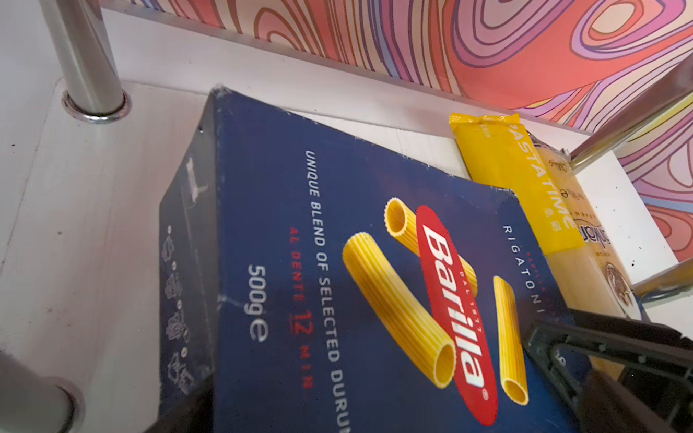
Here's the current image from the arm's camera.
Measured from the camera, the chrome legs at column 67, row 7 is 7 inches away.
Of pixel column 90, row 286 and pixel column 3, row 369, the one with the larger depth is pixel column 90, row 286.
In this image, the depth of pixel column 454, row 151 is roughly 13 inches.
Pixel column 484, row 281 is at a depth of 7 inches.
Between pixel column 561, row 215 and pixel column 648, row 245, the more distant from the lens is pixel column 648, row 245.
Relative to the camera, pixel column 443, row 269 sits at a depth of 6 inches.
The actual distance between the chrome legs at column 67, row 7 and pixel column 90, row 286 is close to 5 inches.
